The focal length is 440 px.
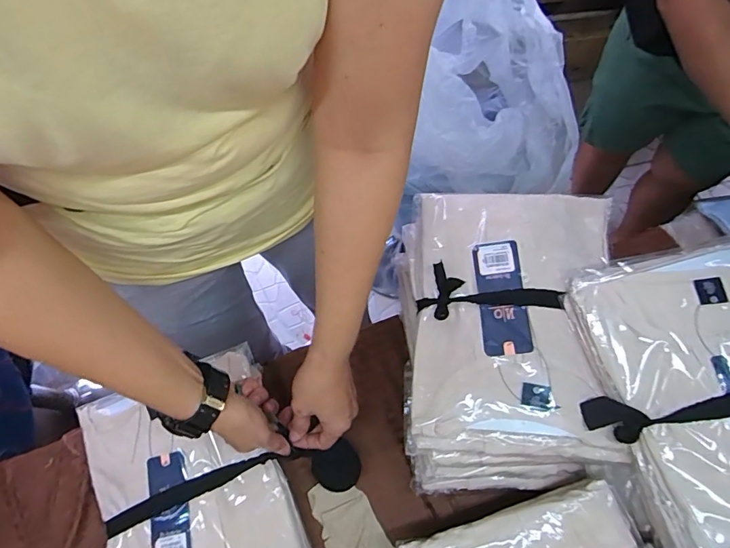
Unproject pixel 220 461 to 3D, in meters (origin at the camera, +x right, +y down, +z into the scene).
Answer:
(-0.167, 0.217, 0.508)

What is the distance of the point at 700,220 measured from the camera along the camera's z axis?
26.59 inches

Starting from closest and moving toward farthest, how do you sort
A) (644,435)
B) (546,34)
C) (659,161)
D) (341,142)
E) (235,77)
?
(235,77) < (341,142) < (644,435) < (546,34) < (659,161)

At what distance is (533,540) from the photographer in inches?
15.97

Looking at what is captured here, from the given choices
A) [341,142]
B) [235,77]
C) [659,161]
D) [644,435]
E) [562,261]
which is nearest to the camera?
[235,77]

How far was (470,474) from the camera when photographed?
46.2 cm

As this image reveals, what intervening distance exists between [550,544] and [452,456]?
0.368 feet

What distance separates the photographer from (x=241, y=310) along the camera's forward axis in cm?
70.6

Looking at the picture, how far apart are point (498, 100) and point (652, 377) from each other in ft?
2.760

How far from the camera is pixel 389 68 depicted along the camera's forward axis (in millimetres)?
282

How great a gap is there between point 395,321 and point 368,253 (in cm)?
23.0

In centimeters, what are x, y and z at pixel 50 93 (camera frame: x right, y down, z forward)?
(-14.7, -8.4, 20.5)

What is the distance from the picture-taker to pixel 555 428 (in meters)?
0.400

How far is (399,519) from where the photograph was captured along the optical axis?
52.9cm

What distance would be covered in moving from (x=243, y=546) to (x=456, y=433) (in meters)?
0.266

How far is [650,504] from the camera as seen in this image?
38.8 cm

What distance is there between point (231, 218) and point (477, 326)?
265mm

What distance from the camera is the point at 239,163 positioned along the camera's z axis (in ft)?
1.131

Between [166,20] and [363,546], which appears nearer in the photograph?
[166,20]

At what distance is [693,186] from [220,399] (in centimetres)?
118.6

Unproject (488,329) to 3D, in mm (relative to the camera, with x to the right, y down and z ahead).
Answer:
(124, 56, 444)

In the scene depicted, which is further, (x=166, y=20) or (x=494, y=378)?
(x=494, y=378)

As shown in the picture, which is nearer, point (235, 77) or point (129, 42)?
point (129, 42)
